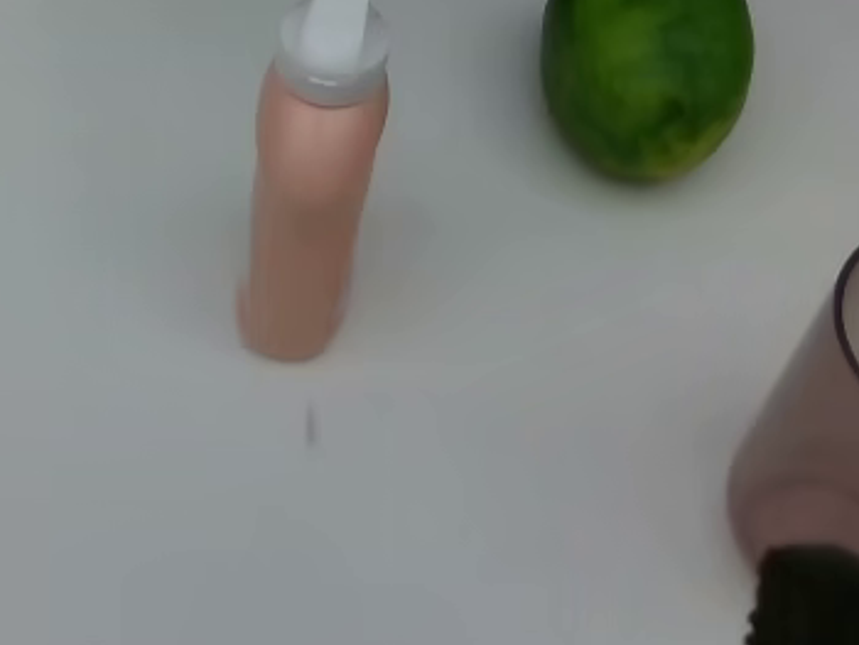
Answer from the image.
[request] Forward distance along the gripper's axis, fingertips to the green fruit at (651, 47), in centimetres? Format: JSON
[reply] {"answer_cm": 32.6}
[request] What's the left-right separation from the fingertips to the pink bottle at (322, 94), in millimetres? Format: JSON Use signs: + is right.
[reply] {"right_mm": 22}
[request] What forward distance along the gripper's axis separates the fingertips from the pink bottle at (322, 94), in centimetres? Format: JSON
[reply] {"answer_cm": 23.5}
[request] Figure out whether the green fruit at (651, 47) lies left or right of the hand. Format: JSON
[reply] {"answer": "right"}
